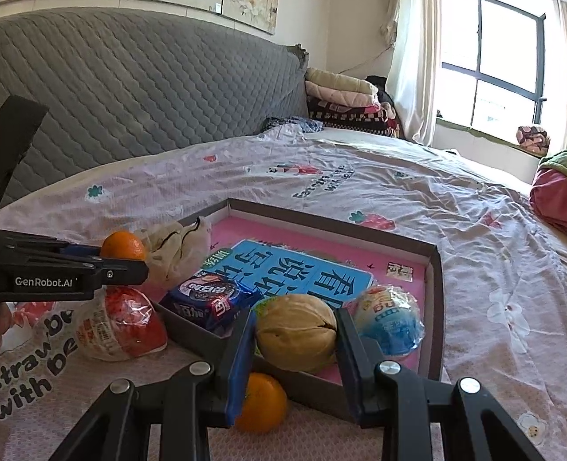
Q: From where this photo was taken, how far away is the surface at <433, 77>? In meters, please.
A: 1.939
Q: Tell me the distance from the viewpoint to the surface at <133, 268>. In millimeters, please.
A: 172
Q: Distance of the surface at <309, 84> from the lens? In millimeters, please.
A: 1750
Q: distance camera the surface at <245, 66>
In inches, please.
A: 46.0
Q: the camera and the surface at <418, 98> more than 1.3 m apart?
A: Yes
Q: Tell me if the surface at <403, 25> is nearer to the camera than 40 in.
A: No
